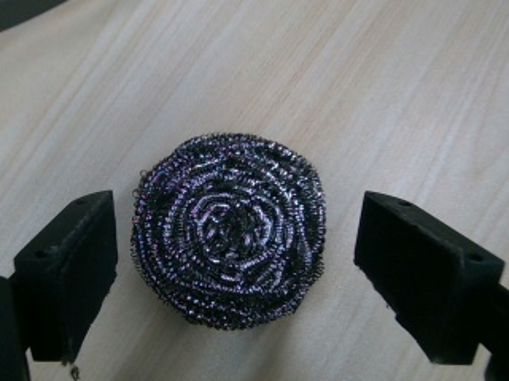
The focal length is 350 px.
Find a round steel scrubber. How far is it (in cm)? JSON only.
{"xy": [228, 224], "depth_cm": 9.2}
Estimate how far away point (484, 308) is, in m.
0.066
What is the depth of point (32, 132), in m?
0.137
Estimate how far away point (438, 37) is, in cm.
14.6
